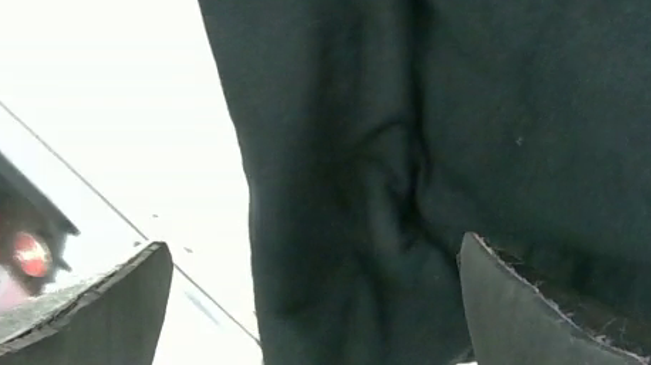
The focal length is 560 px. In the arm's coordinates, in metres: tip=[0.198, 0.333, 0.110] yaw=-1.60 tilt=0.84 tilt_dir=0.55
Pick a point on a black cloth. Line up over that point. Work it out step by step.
Black cloth: at (512, 39)
Where the gripper would land: (429, 192)
Error right in the picture ≈ 0.029 m
Error up in the picture ≈ 0.056 m
Picture right, in the arm's axes = (cos(yaw), sin(yaw)) = (cos(-1.60), sin(-1.60)) = (-0.029, -1.000)
Picture up, in the arm's axes = (-sin(yaw), cos(yaw)) = (1.000, -0.029)
Move = error right × picture right + error up × picture up = 0.029 × (-0.029, -1.000) + 0.056 × (1.000, -0.029) = (0.055, -0.031) m
New position = tip + move = (0.198, 0.333) + (0.055, -0.031) = (0.253, 0.302) m
Length of the move = √(0.055² + (-0.031)²) = 0.063 m
Lined up to begin with (within 0.02 m)? 0.063 ≥ 0.02, so no
